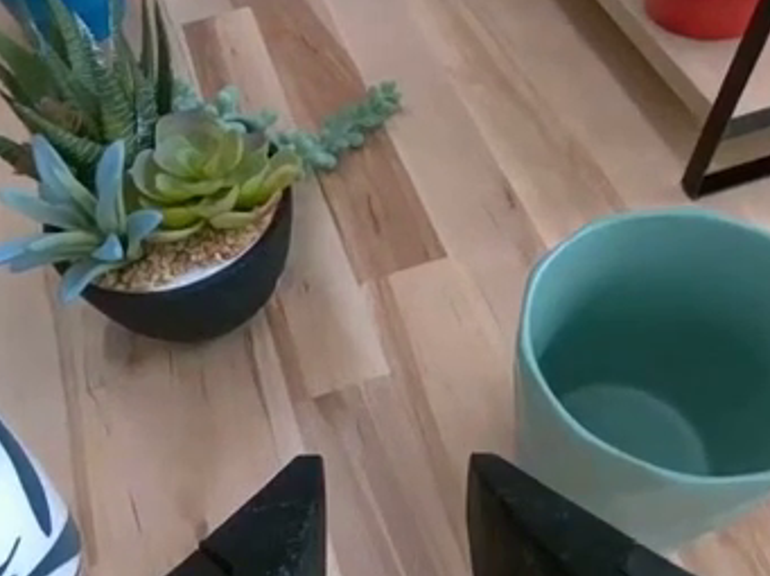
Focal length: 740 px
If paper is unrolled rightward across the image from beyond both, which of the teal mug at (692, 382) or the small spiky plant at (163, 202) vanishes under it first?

the small spiky plant

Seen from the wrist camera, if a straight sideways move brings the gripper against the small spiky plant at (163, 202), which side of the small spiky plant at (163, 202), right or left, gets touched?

right

